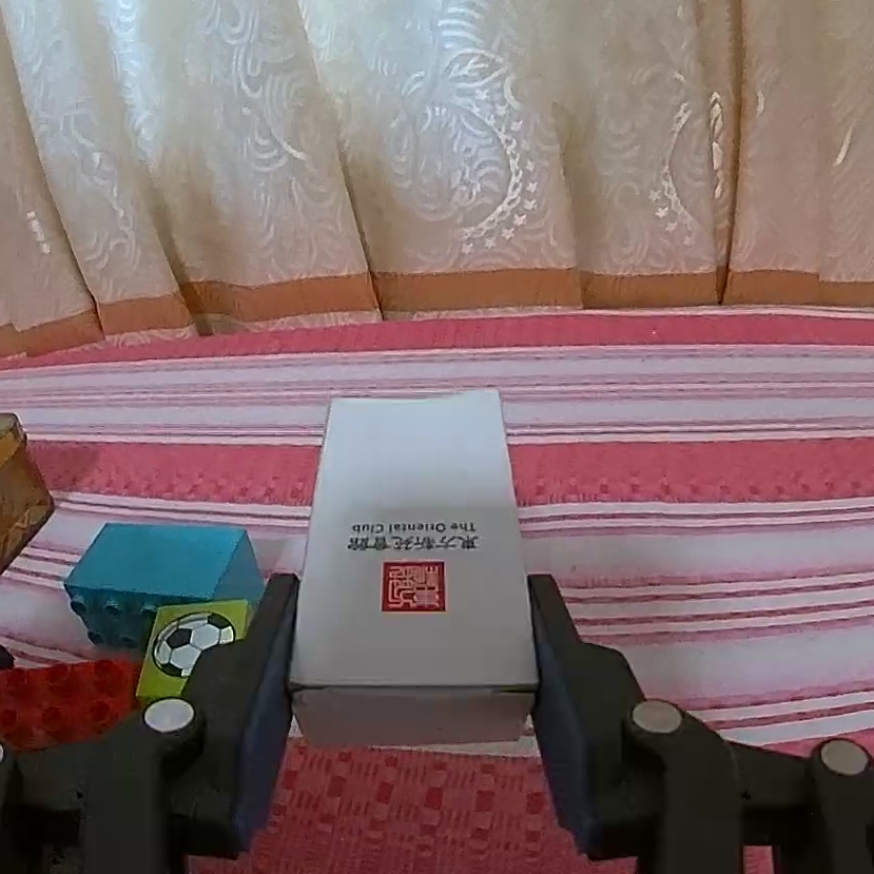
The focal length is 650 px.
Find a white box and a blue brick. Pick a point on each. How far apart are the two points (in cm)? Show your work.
White box: at (413, 633), depth ~ 10.3 cm
Blue brick: at (133, 571), depth ~ 21.0 cm
Offset across the image ~ 9.9 cm
Depth offset = 21.0 - 10.3 = 10.7 cm
Straight-line distance = sqrt(offset across the image**2 + depth offset**2) = sqrt(9.9**2 + 10.7**2) = 14.6 cm
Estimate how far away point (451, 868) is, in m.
0.138
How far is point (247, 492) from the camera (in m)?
0.301
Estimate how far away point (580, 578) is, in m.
0.228
